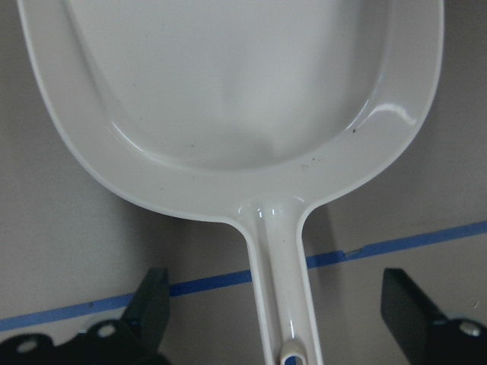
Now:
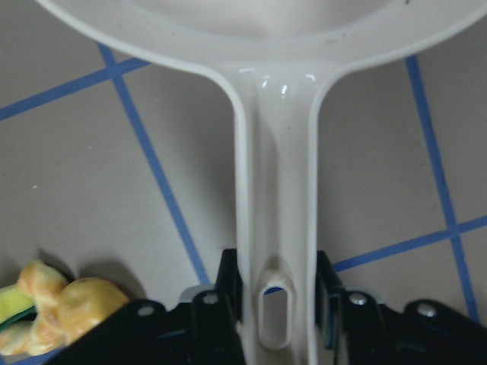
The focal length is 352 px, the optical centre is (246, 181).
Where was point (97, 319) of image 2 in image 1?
out of view
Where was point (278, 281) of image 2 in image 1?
moved
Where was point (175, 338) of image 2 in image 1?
on the gripper
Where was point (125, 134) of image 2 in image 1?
out of view
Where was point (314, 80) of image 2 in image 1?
moved
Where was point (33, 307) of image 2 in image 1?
out of view
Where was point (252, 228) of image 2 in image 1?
moved
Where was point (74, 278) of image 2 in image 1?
out of view
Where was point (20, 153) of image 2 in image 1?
out of view
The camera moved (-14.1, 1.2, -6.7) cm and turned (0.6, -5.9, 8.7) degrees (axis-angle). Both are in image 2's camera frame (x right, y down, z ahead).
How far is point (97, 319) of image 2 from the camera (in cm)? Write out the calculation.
Match in image 1: out of view, so can't triangulate
Depth ≈ 29.0 cm
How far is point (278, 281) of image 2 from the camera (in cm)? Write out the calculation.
Match in image 1: it moved, so can't triangulate
Depth ≈ 14.1 cm
